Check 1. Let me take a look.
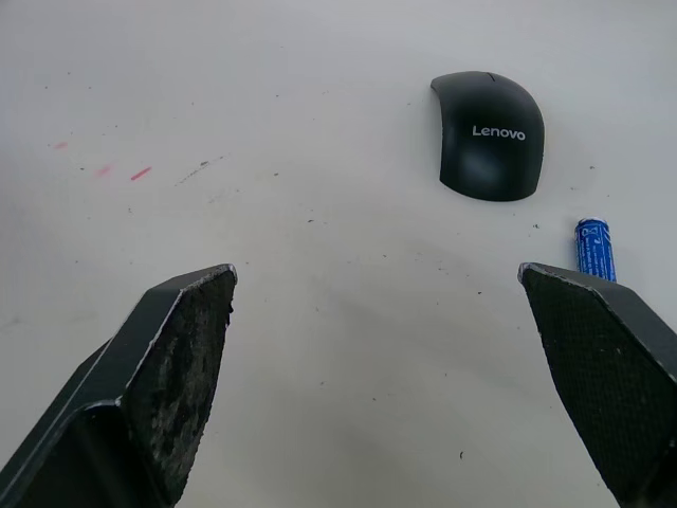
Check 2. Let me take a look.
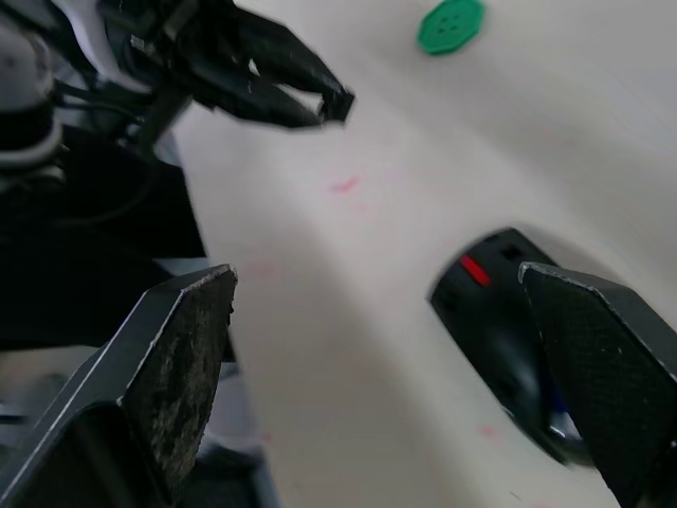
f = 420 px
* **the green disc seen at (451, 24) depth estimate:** 11in
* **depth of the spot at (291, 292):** 11in
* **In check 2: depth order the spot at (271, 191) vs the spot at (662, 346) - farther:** The spot at (271, 191)
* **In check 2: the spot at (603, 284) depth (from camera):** 3in
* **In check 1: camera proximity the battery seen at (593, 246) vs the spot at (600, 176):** The battery seen at (593, 246)
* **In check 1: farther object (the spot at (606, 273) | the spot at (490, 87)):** The spot at (490, 87)
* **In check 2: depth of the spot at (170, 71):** 7in
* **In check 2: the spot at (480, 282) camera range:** 7in
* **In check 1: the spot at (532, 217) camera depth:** 8in
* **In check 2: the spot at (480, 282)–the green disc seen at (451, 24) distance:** 7in
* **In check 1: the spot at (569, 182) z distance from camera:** 8in
